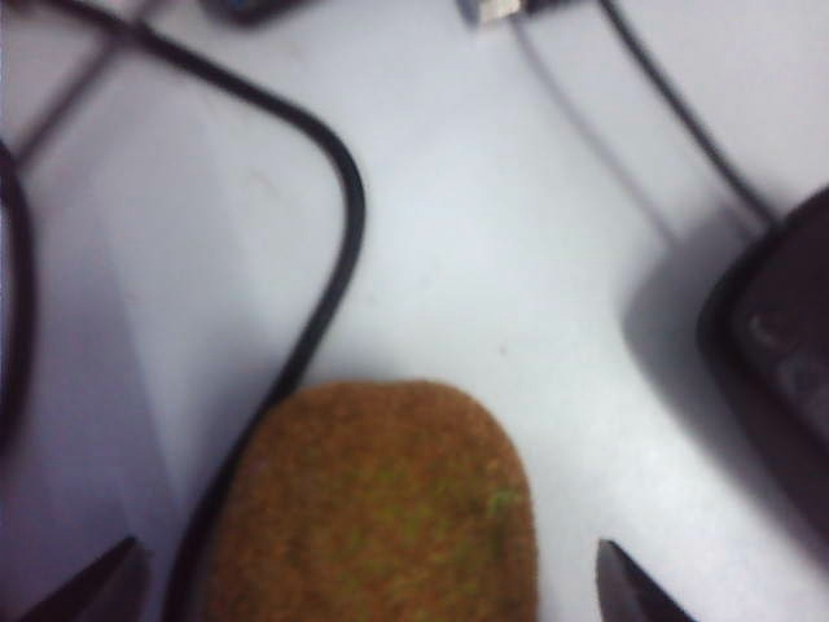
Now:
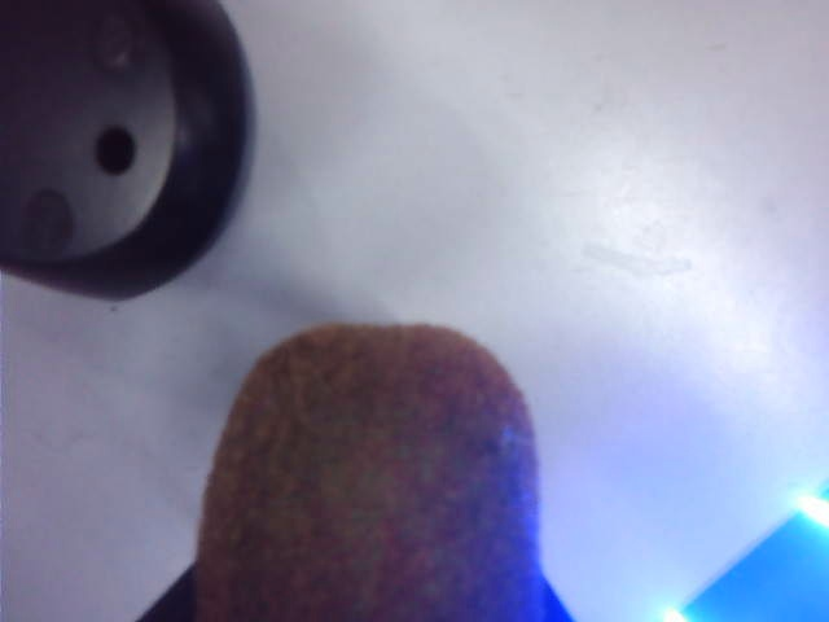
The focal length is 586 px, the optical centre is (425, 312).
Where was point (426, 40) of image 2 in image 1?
out of view
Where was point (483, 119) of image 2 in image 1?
out of view
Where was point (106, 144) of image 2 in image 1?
out of view
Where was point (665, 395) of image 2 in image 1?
out of view
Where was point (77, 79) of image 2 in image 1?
out of view
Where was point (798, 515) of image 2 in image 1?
out of view
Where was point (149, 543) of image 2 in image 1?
out of view
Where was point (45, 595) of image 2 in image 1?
out of view
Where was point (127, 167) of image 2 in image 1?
out of view
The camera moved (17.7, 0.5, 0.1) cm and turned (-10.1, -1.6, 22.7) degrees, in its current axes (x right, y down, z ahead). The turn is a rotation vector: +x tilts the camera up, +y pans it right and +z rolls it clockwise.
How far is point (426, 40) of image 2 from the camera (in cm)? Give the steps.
Same point in image 1: out of view, so can't triangulate
Depth ≈ 11.6 cm
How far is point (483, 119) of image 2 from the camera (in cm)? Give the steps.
Same point in image 1: out of view, so can't triangulate
Depth ≈ 11.7 cm
